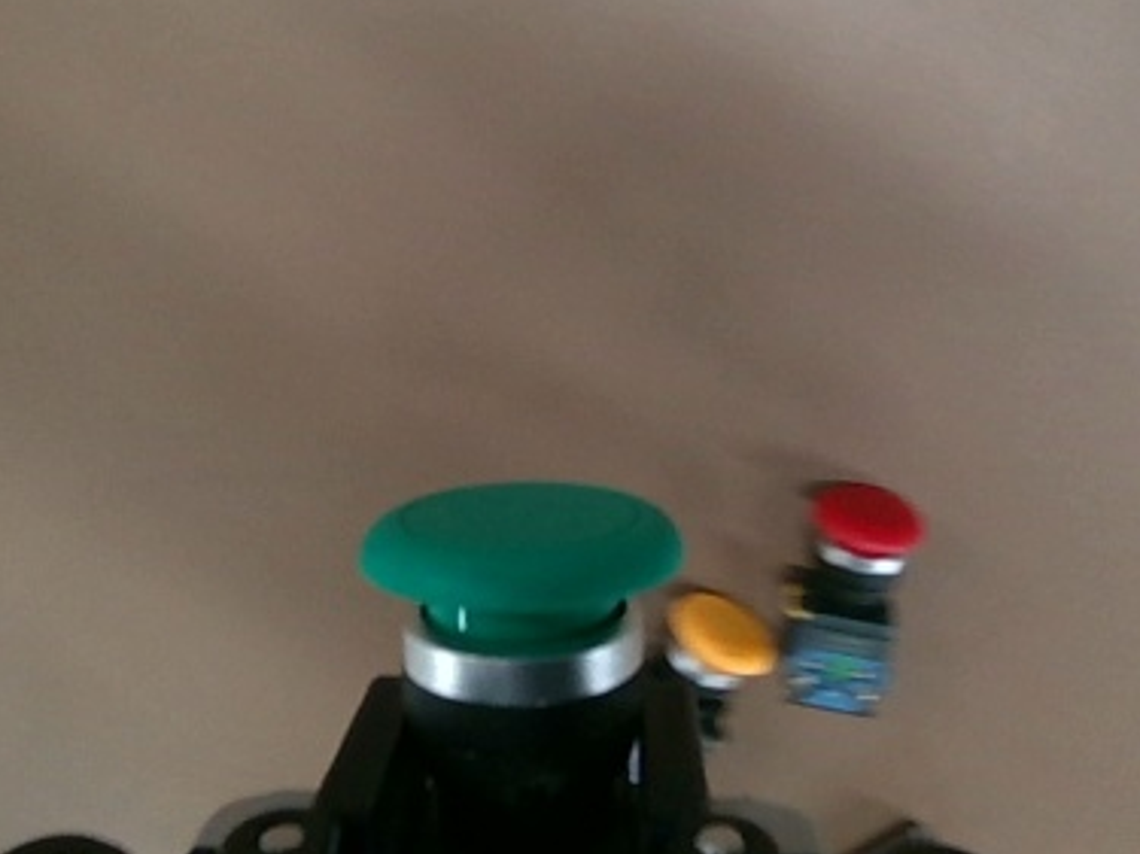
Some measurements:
From the image, the width of the green button at 518,566 is estimated at 0.040m.
